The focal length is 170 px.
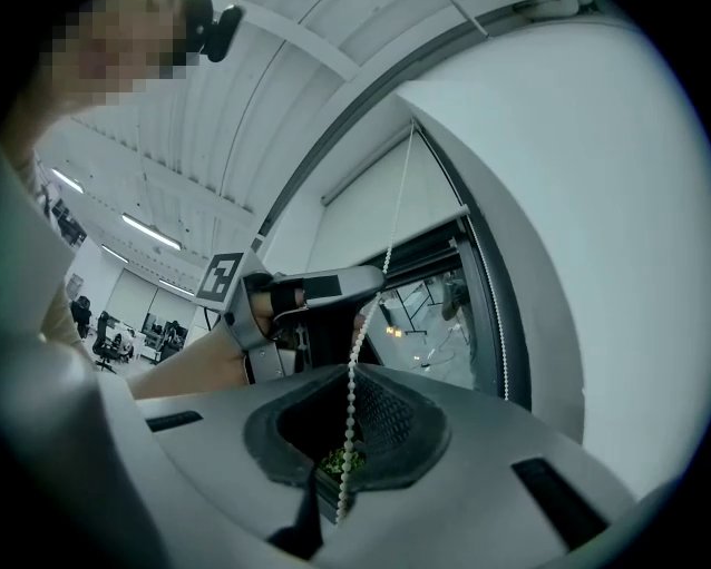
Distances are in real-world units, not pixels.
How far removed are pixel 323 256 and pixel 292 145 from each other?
3.299ft

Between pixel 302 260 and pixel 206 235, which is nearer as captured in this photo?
pixel 302 260

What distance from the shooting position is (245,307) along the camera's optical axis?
0.477 feet

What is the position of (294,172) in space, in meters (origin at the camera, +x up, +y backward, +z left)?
(0.830, -1.062, 0.445)

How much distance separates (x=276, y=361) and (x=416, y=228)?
1.430 feet

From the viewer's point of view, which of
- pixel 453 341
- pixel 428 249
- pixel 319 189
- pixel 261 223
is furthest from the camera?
pixel 453 341

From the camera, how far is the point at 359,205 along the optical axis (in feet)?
2.430

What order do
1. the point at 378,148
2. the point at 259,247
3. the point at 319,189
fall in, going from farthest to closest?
the point at 259,247, the point at 319,189, the point at 378,148

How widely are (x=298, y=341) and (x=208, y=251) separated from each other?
10.912 feet

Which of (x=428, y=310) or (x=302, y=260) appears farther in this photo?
(x=428, y=310)

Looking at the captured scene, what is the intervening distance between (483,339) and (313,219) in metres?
1.031

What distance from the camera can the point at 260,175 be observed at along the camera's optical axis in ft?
4.067

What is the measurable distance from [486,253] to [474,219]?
0.092 metres

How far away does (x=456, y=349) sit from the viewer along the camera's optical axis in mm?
2286

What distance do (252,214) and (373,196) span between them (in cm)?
159.5

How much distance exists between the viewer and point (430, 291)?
3431 millimetres

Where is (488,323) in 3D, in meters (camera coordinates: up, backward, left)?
(-0.074, -0.266, -0.249)

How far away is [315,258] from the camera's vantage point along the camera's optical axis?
844mm

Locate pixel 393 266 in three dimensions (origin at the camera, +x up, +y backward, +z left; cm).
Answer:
(5.5, -51.0, -11.8)

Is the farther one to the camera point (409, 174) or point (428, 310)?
point (428, 310)

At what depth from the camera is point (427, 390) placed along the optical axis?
0.066m

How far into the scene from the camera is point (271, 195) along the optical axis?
1.224m

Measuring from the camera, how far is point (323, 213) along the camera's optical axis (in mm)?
1067
